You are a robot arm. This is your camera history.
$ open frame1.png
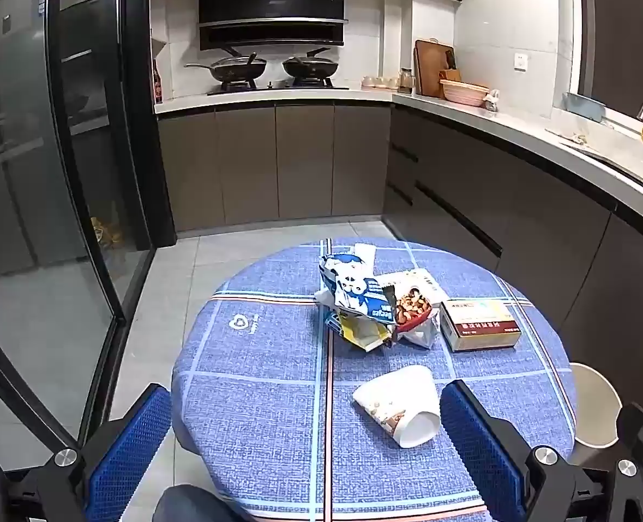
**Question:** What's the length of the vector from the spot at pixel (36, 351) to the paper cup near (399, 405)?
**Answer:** 35.8 inches

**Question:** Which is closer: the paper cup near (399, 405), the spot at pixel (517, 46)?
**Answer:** The paper cup near (399, 405)

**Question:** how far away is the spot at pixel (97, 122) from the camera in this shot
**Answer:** 48.4 inches

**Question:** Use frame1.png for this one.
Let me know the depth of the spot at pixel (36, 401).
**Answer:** 21.8 inches

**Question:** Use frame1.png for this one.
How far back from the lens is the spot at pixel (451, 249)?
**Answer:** 52.3 inches

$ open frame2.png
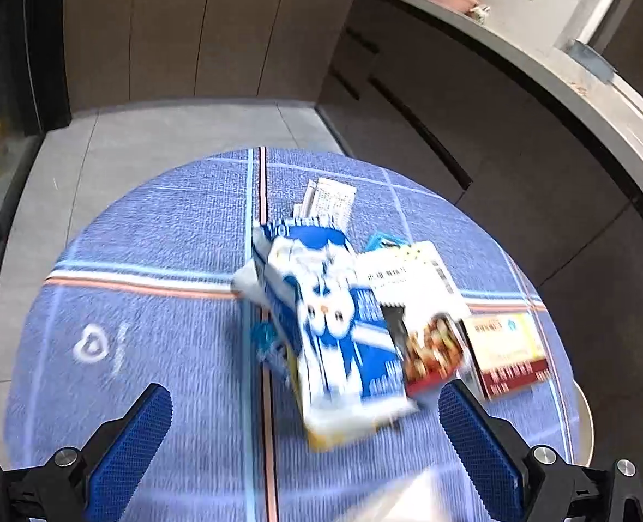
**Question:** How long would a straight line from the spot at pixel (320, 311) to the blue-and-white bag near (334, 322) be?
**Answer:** 0.4 inches

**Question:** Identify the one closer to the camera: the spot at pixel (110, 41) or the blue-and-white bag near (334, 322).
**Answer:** The blue-and-white bag near (334, 322)

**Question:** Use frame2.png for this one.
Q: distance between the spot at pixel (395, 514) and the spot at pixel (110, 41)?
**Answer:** 64.2 inches

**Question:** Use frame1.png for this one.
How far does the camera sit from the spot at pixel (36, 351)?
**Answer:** 24.9 inches

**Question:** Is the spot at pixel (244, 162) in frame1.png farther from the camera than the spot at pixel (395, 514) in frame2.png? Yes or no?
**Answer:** Yes

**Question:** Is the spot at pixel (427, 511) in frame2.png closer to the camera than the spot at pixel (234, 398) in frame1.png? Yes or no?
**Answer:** Yes

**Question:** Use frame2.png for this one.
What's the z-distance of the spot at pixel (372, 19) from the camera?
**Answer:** 43.3 inches

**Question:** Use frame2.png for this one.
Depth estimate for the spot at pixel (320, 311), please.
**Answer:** 7.1 inches

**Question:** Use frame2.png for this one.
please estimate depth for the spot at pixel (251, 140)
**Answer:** 52.6 inches

